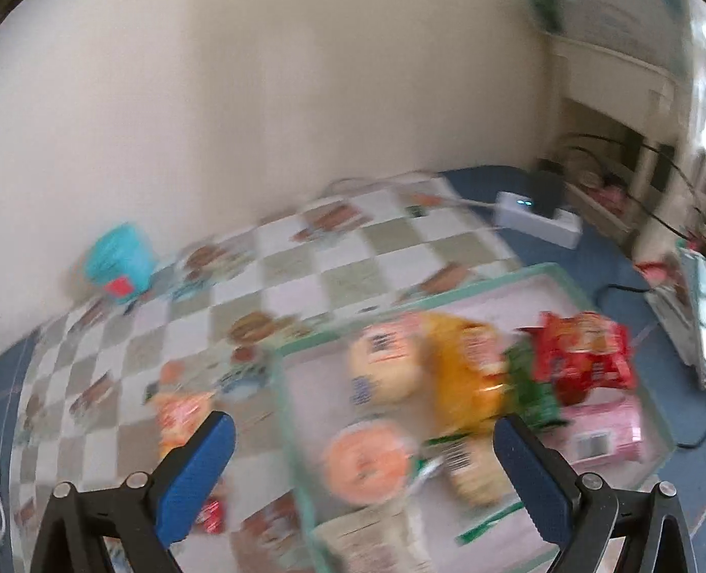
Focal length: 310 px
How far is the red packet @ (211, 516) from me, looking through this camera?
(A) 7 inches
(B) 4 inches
(A)
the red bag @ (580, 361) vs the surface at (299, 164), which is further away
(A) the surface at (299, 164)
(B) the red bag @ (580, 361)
(A)
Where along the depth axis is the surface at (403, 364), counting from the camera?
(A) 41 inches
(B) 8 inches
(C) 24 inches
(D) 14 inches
(B)
